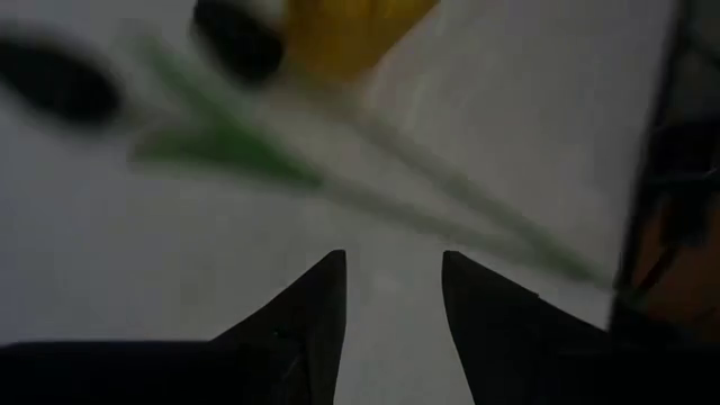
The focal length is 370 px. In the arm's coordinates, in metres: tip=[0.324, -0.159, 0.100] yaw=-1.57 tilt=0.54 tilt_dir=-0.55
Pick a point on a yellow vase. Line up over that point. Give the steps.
Yellow vase: pixel (341, 32)
Spot straight below the gripper: (328, 259)
Error right in the image ≈ -0.008 m (measured parallel to the ground, though from here the point appears right of the landing spot)
Error up in the image ≈ 0.098 m
Image right, in the arm's axes = (cos(yaw), sin(yaw)) = (cos(-1.57), sin(-1.57)) = (0.001, -1.000)
Image up, in the arm's axes = (-sin(yaw), cos(yaw)) = (1.000, 0.001)
Move = error right × image right + error up × image up = -0.008 × (0.001, -1.000) + 0.098 × (1.000, 0.001) = (0.098, 0.008) m
New position = tip + move = (0.324, -0.159) + (0.098, 0.008) = (0.422, -0.151) m
Distance to move = √(0.098² + 0.008²) = 0.098 m
Lined up before the move (within 0.02 m)? 0.098 ≥ 0.02, so no
